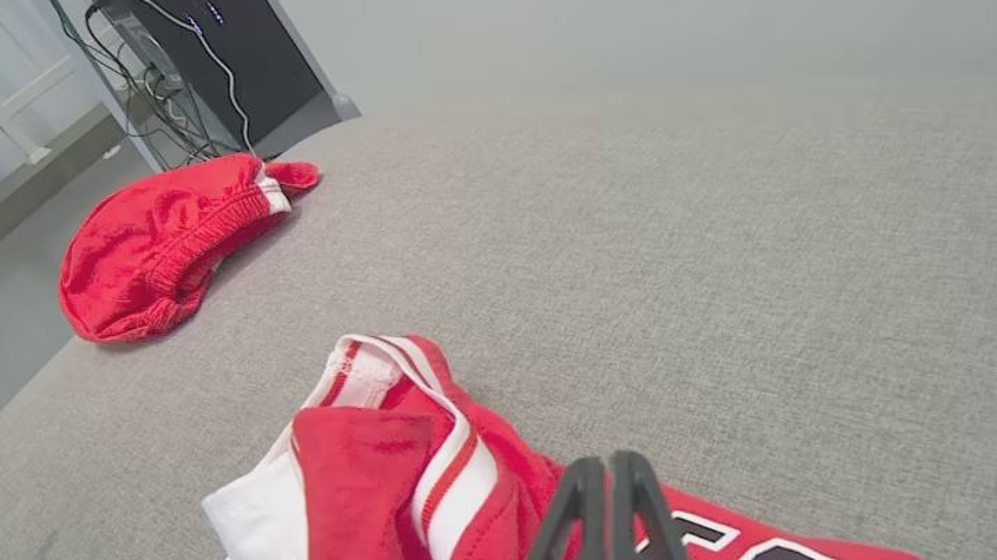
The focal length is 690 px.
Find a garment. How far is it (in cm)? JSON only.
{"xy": [159, 232], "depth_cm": 44.0}
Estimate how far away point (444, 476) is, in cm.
17.5
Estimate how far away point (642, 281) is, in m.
0.29
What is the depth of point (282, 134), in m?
1.78
